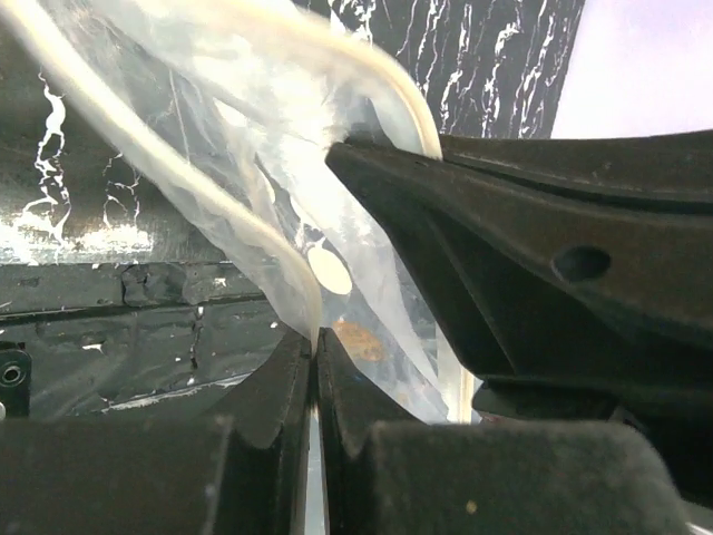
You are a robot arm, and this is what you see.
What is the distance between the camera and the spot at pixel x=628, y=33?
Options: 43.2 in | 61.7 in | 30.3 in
30.3 in
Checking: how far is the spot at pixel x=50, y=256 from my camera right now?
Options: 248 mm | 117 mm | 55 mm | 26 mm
248 mm
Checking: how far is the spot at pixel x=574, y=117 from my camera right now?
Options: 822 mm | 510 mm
822 mm
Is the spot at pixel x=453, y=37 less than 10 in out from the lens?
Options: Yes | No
No
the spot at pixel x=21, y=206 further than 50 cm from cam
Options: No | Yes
No
